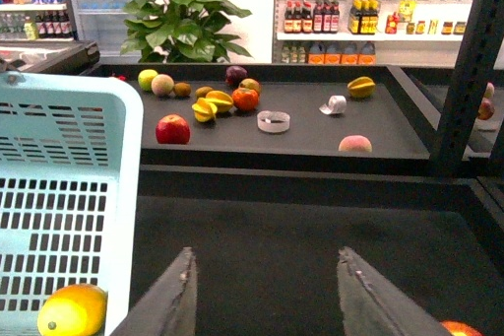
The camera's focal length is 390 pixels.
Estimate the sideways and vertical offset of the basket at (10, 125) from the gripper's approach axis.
left by 259 millimetres, then down by 111 millimetres

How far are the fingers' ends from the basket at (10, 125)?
439 millimetres

